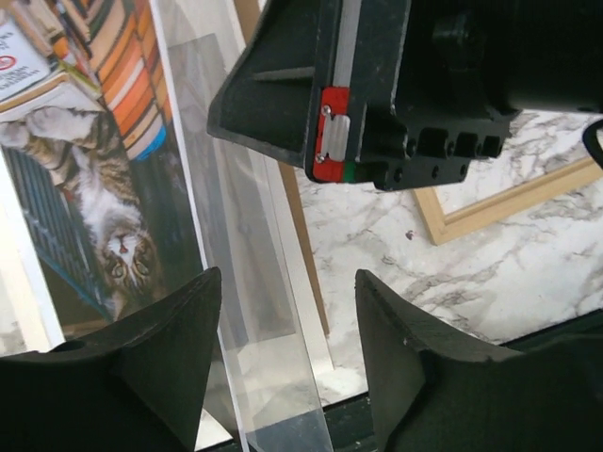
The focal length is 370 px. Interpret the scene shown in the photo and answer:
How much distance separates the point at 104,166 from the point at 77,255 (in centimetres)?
9.5

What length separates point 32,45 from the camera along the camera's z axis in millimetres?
353

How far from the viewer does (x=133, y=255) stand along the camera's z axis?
371 mm

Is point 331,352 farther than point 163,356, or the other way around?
point 331,352

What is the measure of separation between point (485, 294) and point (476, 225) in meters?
0.07

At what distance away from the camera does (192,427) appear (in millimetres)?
109

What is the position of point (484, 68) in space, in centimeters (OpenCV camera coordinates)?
(3.7, -3.3, 7.5)

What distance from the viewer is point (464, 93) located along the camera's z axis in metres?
0.08

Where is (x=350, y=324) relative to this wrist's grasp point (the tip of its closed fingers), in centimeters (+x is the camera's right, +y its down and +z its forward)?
(5.3, 7.7, 22.9)

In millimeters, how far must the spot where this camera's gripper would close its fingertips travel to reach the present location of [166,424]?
72

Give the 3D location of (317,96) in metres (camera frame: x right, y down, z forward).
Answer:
(0.003, -0.029, 0.079)

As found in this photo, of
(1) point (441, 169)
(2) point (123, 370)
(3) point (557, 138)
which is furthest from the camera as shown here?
(3) point (557, 138)

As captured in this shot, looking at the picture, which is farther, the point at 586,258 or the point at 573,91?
the point at 586,258

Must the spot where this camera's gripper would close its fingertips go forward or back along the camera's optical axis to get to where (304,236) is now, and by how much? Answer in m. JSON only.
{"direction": "forward", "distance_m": 0.220}

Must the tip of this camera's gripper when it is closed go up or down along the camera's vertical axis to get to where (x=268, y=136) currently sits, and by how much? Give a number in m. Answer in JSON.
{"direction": "up", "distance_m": 0.051}

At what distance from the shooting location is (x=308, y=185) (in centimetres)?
36.6

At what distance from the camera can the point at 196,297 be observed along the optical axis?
112 millimetres

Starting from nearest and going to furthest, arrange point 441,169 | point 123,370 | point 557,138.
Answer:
point 123,370, point 441,169, point 557,138

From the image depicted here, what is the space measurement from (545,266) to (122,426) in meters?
0.41

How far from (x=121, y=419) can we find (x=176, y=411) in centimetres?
3.0

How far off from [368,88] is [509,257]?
0.36 metres

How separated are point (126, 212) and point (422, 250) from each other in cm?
29.9

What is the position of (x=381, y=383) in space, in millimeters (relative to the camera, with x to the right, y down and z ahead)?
(21, 42, 100)

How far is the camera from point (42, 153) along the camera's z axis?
36.3 cm

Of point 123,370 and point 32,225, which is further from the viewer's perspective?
point 32,225

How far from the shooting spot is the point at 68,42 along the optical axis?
35.2cm

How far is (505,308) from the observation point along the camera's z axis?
1.230ft
